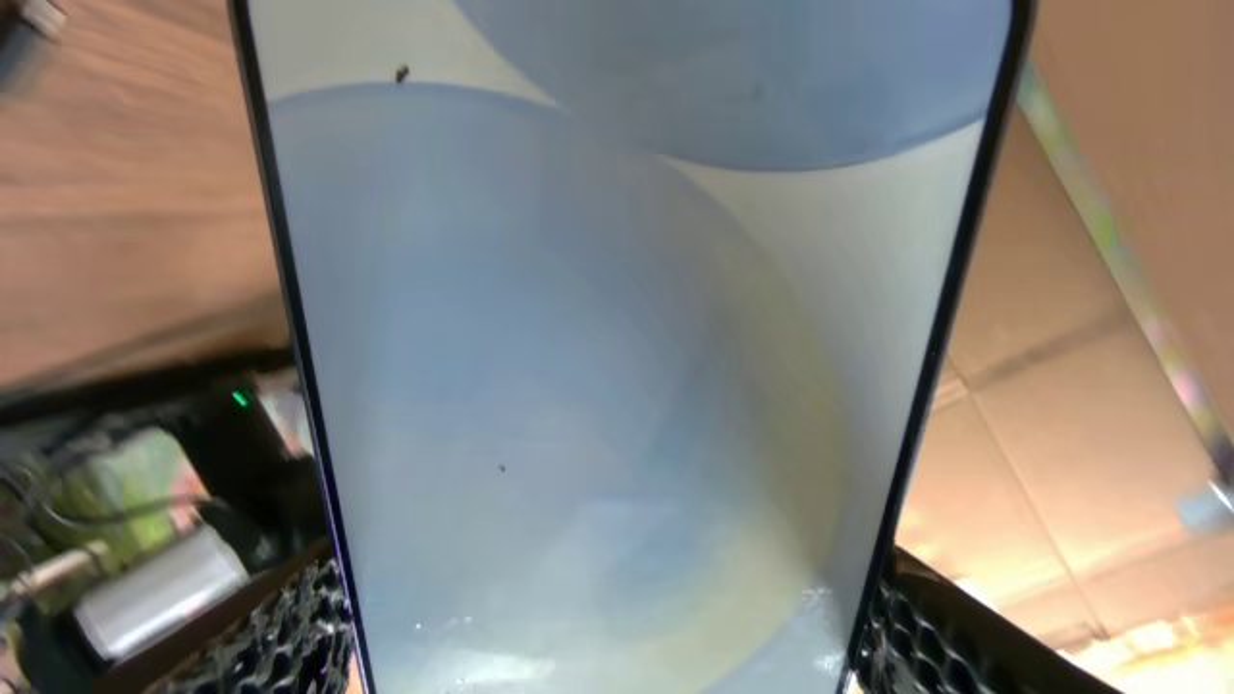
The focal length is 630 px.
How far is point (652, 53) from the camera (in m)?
0.06
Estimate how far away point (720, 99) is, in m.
0.06
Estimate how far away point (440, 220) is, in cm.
6.8
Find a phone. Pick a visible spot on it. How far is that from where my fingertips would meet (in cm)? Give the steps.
Where the fingertips would meet: pixel (612, 569), depth ≈ 9.5 cm
Phone: pixel (623, 201), depth ≈ 6.7 cm
Ahead = object depth − fingertip depth = 6.7 − 9.5 = -2.8 cm
Right of the fingertips ≈ 0.1 cm
Down from the fingertips ≈ -4.9 cm
Straight-line distance = √(ahead² + right² + down²) = √((-2.8)² + 0.1² + (-4.9)²) = 5.6 cm
